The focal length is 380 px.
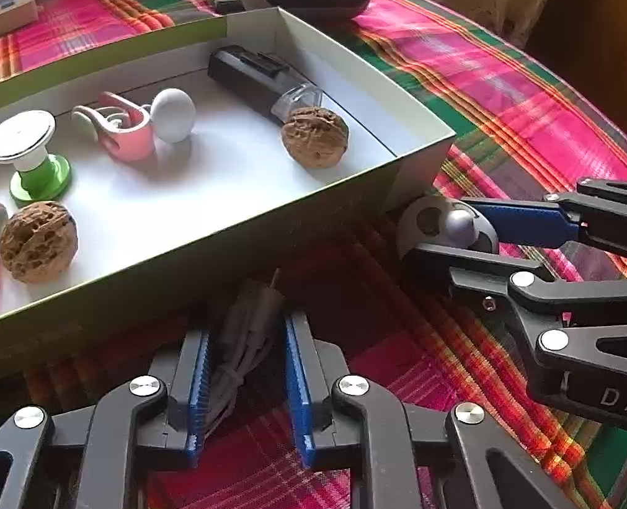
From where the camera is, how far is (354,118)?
0.201 m

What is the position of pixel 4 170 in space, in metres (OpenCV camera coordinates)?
(-0.154, -0.039, 0.143)

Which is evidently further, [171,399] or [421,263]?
[421,263]

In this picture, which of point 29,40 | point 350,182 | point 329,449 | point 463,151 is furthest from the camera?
point 29,40

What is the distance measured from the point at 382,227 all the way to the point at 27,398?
0.502 ft

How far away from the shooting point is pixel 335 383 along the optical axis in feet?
0.281

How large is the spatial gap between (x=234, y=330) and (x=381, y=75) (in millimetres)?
134

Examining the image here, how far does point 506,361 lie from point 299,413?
0.096 m

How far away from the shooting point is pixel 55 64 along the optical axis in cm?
14.7

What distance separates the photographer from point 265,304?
122 mm

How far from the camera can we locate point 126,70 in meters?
0.178

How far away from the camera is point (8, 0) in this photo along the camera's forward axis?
23.3 cm

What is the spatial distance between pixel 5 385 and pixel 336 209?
13.4cm

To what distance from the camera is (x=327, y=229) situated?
141 mm

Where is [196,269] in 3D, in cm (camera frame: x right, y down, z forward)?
(-3.4, 0.5, 11.0)

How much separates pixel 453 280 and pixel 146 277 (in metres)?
0.094

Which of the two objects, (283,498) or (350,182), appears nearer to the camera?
(283,498)

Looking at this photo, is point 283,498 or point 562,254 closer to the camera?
point 283,498

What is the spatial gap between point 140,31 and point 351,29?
0.571 ft

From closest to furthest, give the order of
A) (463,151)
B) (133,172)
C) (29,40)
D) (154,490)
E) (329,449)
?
(329,449) → (154,490) → (133,172) → (463,151) → (29,40)

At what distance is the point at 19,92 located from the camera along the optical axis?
14.3 centimetres

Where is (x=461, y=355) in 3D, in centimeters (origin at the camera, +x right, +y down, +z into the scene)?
(5.7, 3.9, 13.5)

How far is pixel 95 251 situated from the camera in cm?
13.1
